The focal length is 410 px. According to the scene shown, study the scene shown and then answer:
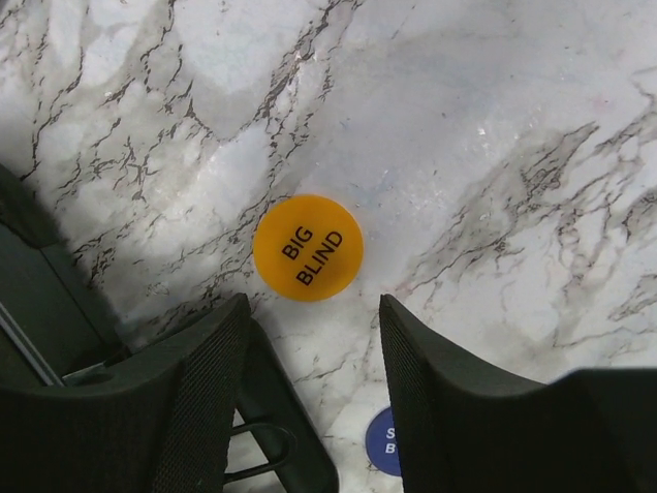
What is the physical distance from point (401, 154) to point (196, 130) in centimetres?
8.6

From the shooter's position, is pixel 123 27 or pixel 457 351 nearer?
pixel 457 351

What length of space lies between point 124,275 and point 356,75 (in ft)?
0.44

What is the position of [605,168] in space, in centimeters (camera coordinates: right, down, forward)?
(12.8, -3.6, 18.4)

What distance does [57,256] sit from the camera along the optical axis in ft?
0.53

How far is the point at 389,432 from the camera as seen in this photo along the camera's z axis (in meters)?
0.22

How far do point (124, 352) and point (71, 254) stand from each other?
61 mm

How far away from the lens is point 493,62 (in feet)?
0.55

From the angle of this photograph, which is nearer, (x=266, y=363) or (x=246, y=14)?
(x=246, y=14)

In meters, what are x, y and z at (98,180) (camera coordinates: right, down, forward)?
(-0.096, -0.028, 0.169)

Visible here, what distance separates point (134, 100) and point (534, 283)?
199 millimetres

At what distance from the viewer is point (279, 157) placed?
6.76 inches

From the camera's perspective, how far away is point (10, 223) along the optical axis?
0.14 metres

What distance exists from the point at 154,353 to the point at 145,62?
4.77 inches

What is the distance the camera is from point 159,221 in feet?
0.58

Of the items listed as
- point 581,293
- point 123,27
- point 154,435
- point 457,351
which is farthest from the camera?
point 581,293

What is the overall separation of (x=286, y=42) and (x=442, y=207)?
0.10 meters

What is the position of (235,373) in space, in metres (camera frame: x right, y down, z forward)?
(-0.029, 0.040, 0.126)

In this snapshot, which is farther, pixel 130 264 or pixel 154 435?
pixel 130 264

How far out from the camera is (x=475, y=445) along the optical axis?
5.6 cm

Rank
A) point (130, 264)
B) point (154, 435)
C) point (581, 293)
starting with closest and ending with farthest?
point (154, 435), point (130, 264), point (581, 293)

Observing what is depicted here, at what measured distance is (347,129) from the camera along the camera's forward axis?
17.1cm

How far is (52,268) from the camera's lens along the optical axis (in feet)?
0.51
